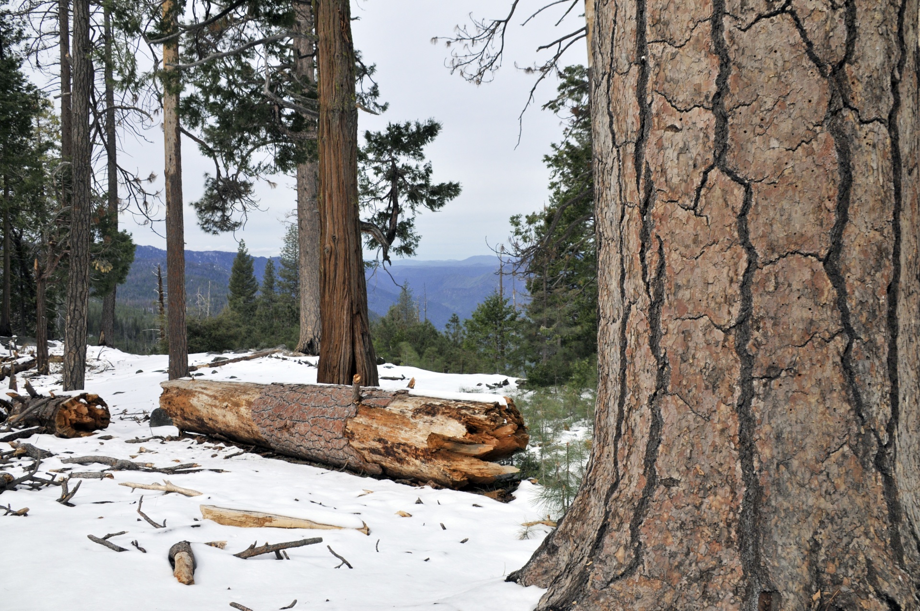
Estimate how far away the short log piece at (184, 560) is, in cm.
187.2
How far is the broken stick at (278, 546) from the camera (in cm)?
209.2
